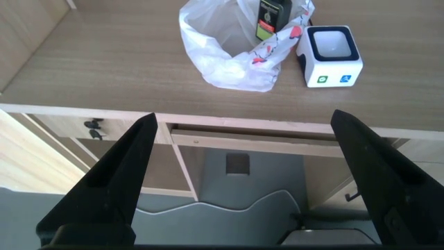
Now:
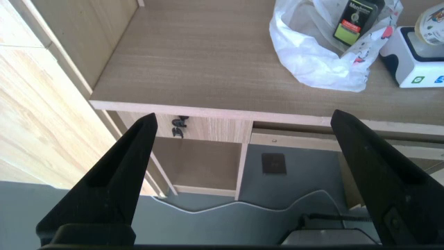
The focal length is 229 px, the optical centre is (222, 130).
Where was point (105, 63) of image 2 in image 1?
[21, 66]
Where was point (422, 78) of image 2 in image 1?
[326, 77]
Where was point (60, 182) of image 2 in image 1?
[15, 185]
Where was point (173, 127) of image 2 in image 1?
[89, 129]
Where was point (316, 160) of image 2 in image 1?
[280, 160]
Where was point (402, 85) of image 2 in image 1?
[309, 85]
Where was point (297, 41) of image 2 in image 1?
[202, 42]
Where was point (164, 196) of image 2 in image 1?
hidden
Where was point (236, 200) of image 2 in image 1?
[197, 201]
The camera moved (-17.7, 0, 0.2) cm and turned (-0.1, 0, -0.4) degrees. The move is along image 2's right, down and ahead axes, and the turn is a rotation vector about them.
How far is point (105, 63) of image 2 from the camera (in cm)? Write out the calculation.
In image 1: (21, 66)
Lens distortion: small
With the camera's turn undone = (21, 66) rotated by (0.1, 0, 0.4) degrees = (21, 64)
Shift in x = 21 - 105 = -84 px
Pixels from centre = 21 - 222 = -201 px
Depth = (focal length * move right - pixels from centre * move ahead) / shift = (229 * (-17.7) - (-201) * 0.2) / (-84) = (-4053.3 - (-40.2)) / (-84) = -4013.1 / (-84) = 47.8 cm
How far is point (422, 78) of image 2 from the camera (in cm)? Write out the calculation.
In image 1: (326, 77)
Lens distortion: small
With the camera's turn undone = (326, 77) rotated by (0.1, 0, 0.4) degrees = (326, 77)
Shift in x = 326 - 422 = -96 px
Pixels from centre = 326 - 222 = 104 px
Depth = (focal length * move right - pixels from centre * move ahead) / shift = (229 * (-17.7) - 104 * 0.2) / (-96) = (-4053.3 - 20.8) / (-96) = -4074.1 / (-96) = 42.4 cm
